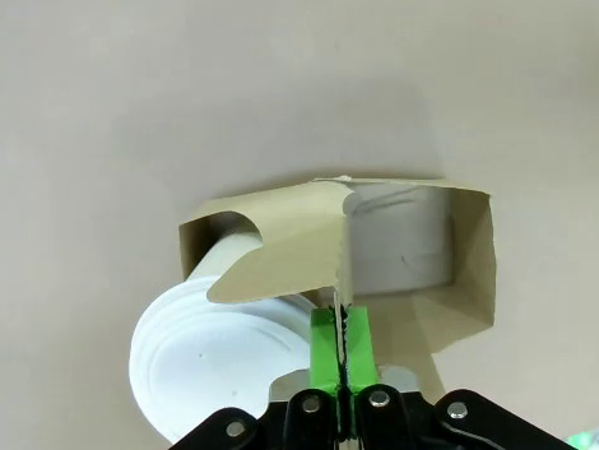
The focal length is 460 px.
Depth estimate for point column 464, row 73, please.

31.5 cm

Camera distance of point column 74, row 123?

31.5 cm

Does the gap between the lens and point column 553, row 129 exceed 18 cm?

yes

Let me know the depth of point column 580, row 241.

34.2 cm

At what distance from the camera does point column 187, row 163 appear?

32.4 cm

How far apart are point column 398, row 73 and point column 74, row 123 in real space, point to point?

24.2 cm

